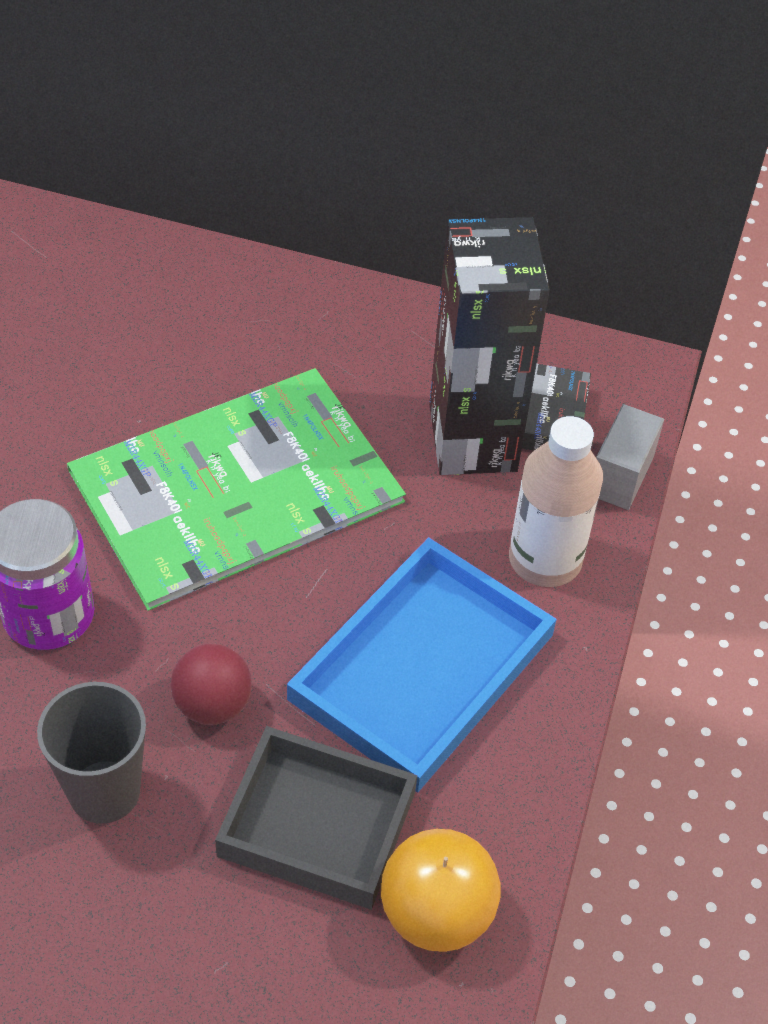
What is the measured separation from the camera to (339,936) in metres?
1.03

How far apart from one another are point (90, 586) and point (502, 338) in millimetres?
349

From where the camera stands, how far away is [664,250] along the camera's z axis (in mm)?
1516

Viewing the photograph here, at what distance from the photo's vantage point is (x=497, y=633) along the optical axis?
1.18m

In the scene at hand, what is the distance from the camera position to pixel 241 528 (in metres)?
1.22

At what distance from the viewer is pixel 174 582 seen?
1.18m

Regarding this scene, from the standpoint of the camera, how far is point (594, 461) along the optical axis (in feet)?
3.71

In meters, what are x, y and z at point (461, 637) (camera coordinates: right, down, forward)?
(0.057, 0.093, 1.173)

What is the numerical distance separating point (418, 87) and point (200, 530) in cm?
50.2

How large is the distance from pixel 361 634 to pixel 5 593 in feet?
0.85

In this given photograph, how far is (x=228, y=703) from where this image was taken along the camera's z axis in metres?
1.09

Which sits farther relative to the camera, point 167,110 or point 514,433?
point 167,110

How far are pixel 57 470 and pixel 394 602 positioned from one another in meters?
0.29

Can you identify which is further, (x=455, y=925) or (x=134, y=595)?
(x=134, y=595)

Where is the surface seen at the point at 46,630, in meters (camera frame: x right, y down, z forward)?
(-0.241, 0.084, 1.129)

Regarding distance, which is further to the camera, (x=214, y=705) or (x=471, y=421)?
(x=471, y=421)

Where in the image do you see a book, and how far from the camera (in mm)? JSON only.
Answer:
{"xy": [233, 487], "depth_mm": 1241}

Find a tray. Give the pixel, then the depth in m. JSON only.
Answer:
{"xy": [316, 817], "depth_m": 1.079}

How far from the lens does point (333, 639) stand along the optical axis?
114.5cm
